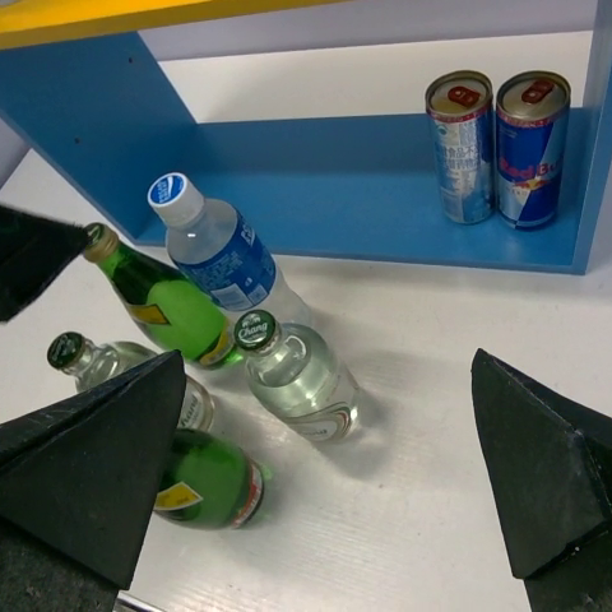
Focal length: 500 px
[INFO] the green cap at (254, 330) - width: 2.6 cm
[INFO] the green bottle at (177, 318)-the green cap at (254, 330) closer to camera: the green cap
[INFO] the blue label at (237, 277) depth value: 37.1 cm
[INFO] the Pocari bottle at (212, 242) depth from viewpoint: 34.7 cm
